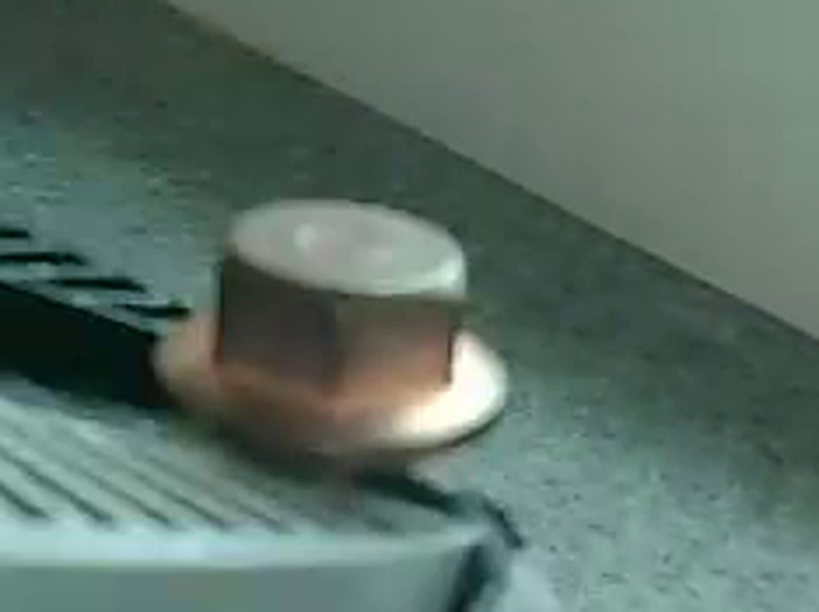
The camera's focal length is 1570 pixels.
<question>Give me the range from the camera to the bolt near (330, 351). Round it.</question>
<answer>0.09 m</answer>
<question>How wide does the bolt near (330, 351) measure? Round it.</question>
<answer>0.02 m</answer>
